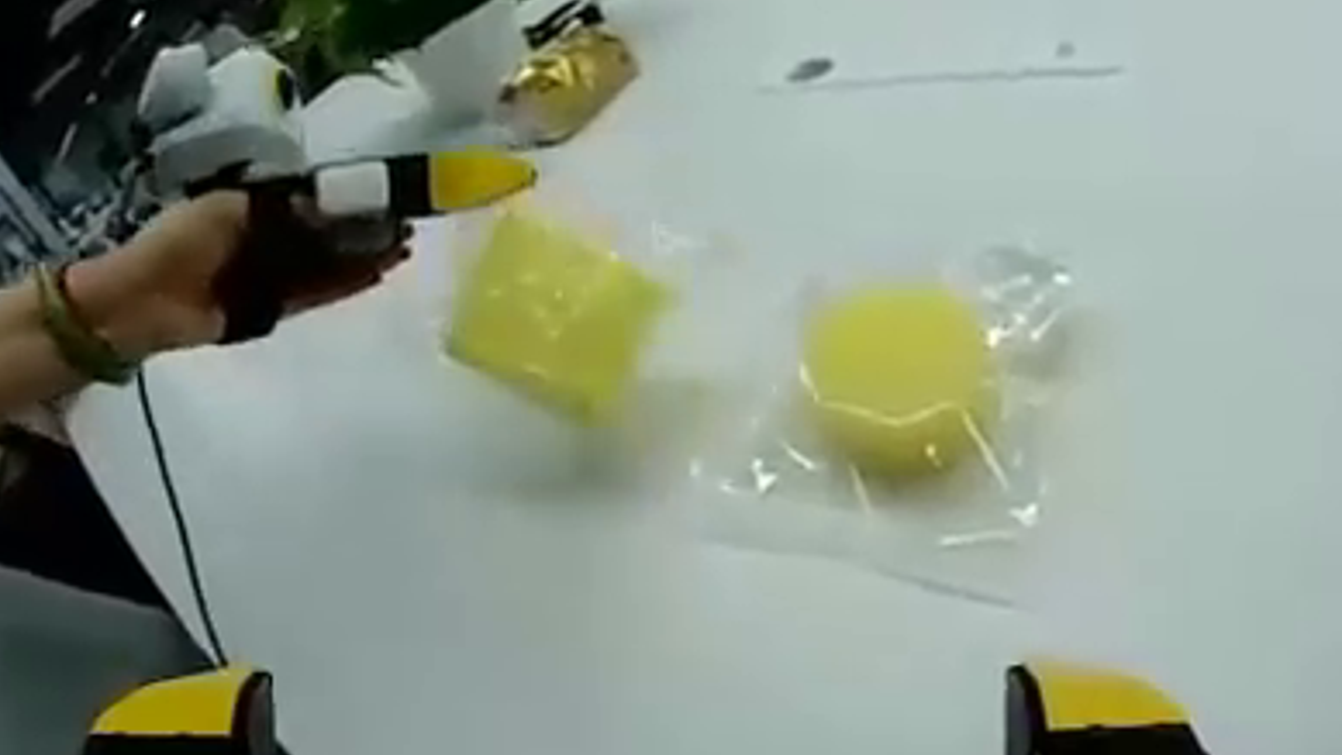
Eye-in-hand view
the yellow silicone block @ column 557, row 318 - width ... 9 centimeters.
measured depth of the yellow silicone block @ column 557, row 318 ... 33 centimeters.
